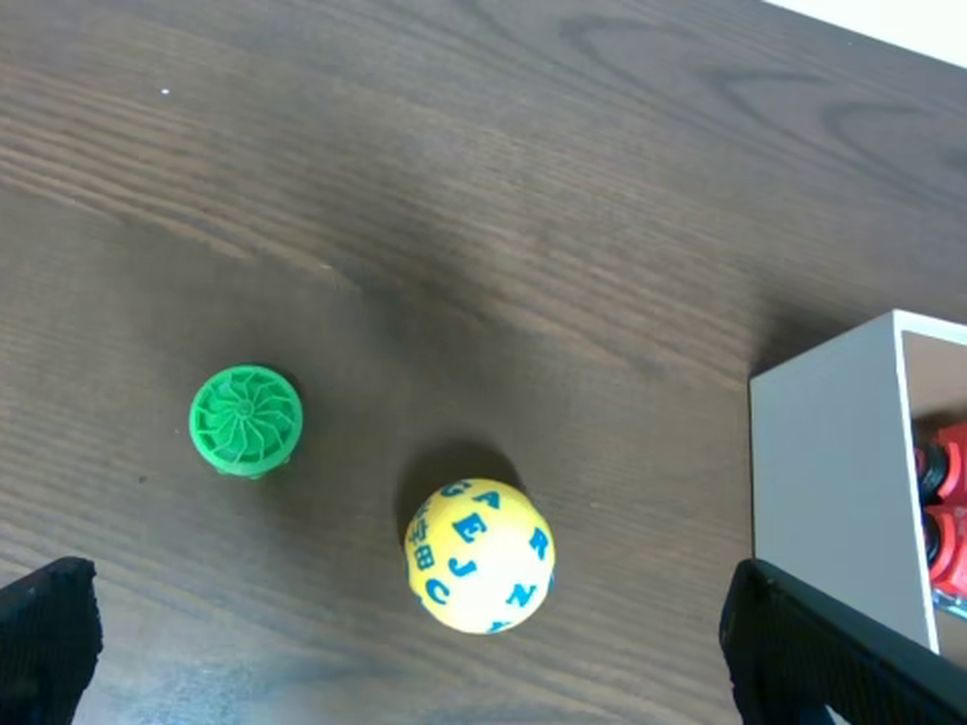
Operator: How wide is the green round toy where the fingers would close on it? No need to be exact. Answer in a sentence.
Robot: From the image, the width of the green round toy is estimated at 2 in.
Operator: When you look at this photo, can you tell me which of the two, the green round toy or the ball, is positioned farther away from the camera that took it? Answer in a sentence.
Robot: Comparing the ball and the green round toy, the more distant object is the green round toy.
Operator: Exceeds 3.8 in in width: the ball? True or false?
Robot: False
